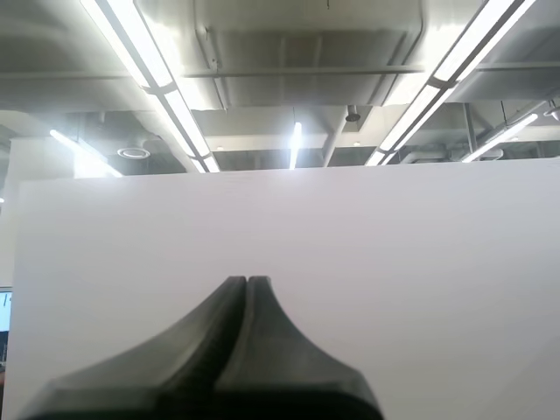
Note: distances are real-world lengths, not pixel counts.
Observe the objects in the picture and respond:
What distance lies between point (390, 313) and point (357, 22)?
184.6cm

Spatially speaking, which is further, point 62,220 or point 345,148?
point 345,148

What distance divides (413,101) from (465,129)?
7.446ft

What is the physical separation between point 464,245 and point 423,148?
453.1 centimetres

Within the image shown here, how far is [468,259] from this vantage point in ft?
2.048

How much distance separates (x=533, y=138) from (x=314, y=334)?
4954 mm

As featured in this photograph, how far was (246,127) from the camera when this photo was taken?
3863 mm

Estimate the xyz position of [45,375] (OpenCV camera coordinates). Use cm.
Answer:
(-40.5, 28.1, 56.7)

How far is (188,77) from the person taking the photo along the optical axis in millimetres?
2352

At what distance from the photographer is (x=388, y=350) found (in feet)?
1.928

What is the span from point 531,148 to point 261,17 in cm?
473.6

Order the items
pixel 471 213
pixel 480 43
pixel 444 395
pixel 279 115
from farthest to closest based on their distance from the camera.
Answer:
pixel 279 115 > pixel 480 43 > pixel 471 213 > pixel 444 395

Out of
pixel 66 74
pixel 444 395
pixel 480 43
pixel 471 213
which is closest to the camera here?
pixel 444 395

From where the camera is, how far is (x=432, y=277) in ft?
2.021

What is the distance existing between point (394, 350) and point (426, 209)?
0.863ft

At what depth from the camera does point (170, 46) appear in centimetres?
205.5

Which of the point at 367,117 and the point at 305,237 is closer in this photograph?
the point at 305,237

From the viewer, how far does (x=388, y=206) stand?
0.644 m

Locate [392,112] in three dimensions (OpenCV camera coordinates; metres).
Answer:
(1.157, -1.054, 3.697)

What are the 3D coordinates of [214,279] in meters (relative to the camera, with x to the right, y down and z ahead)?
(-0.128, 0.126, 0.610)

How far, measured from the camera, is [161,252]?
24.39 inches

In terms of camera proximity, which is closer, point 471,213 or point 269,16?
point 471,213

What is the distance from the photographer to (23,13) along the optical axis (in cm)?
197.4
